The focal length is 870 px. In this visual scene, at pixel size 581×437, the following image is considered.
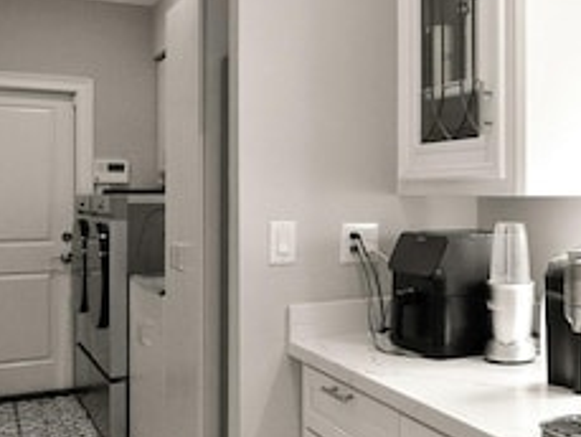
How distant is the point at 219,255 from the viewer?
287cm

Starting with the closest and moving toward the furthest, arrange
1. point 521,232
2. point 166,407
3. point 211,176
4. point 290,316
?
point 521,232 < point 290,316 < point 211,176 < point 166,407

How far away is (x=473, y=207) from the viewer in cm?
260

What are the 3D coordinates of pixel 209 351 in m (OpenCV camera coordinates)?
(-0.25, 0.43, 2.94)

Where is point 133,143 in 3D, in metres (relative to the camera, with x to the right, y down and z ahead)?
(-0.97, -0.48, 5.93)

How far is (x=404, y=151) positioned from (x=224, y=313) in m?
0.85

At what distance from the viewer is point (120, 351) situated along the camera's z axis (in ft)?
14.4

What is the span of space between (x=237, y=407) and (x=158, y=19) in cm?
388

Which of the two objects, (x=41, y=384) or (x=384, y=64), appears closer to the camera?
(x=384, y=64)

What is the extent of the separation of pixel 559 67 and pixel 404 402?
86cm

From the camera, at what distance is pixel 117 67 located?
5857 mm

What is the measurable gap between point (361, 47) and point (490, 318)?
881mm

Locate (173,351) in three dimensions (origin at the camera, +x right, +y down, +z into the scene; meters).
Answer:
(-0.41, 0.50, 3.39)

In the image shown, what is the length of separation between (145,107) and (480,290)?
4.13m

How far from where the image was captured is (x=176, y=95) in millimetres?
3314

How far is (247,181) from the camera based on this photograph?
7.89ft

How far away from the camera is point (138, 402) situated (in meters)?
4.14

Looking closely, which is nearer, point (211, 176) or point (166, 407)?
point (211, 176)

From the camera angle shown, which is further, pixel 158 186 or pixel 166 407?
pixel 158 186

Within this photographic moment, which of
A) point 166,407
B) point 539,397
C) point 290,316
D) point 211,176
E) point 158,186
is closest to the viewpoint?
point 539,397

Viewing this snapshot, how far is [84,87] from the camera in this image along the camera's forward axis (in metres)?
5.76

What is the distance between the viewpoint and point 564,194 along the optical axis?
202cm

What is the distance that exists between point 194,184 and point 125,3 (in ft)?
10.4
